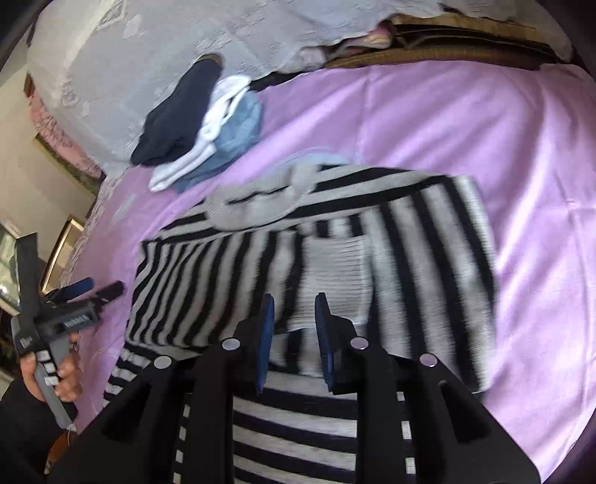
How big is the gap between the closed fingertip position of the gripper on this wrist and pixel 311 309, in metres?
0.035

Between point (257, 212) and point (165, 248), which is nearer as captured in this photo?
point (257, 212)

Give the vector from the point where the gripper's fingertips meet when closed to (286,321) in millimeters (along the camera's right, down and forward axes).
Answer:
(-7, 21, 34)

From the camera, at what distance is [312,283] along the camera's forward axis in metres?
0.173

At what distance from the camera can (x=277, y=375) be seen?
0.486 ft

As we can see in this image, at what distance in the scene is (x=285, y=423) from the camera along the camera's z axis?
0.411 ft

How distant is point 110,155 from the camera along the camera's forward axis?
746mm

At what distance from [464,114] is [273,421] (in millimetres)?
358

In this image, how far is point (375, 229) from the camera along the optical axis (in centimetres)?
17.3

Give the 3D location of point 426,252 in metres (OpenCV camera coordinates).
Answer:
(0.091, 0.006, 0.140)

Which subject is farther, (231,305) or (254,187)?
(254,187)

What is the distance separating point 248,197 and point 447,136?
0.799 feet

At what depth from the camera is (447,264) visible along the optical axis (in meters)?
0.125

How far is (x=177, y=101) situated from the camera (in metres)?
0.291

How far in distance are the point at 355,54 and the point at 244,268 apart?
0.518 m

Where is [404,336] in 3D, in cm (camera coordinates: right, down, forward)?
(7.0, 5.8, 12.5)

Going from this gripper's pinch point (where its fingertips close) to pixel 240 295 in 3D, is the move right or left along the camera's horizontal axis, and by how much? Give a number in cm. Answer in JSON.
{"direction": "left", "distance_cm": 4.8}

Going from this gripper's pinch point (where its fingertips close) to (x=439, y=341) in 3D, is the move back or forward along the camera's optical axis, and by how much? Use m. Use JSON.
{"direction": "back", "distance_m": 0.021}

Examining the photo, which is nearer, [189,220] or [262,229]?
[262,229]

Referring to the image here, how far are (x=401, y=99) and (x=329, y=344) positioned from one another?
303 millimetres

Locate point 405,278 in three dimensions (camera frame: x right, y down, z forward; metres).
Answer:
(0.076, 0.024, 0.142)

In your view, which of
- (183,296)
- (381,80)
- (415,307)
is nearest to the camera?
(415,307)

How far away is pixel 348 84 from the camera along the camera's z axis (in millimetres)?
294

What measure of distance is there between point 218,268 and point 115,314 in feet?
0.773

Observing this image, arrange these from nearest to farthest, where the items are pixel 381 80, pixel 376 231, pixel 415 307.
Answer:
pixel 415 307, pixel 376 231, pixel 381 80

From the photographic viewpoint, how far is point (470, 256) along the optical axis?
0.375ft

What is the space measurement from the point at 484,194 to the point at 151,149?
1.442 feet
